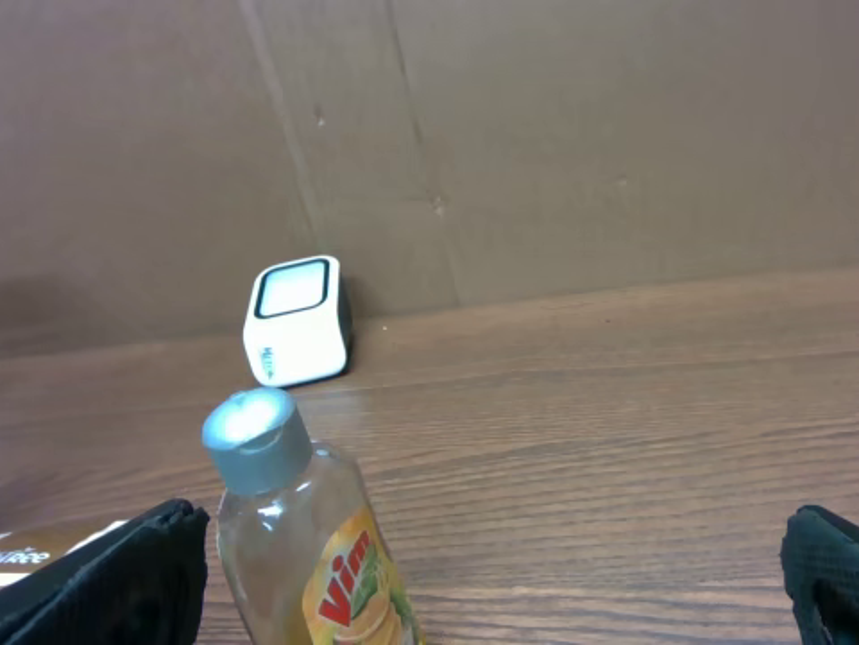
Q1. If the robot shifts sideways to the camera's left, does it go toward or away from the PanTree pouch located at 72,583?
A1. toward

Q2. If a flash went off at the camera, which object would its light reach first, the bottle located at 303,552 or the PanTree pouch?
A2. the PanTree pouch

Q3. If the image were rotated a full 360 degrees, which side would the PanTree pouch be on, left or right?
A3. left

Q4. If a depth map placed the PanTree pouch at the distance where the bottle located at 303,552 really is, would the mapped distance for the PanTree pouch be too high or too low?
A4. too high

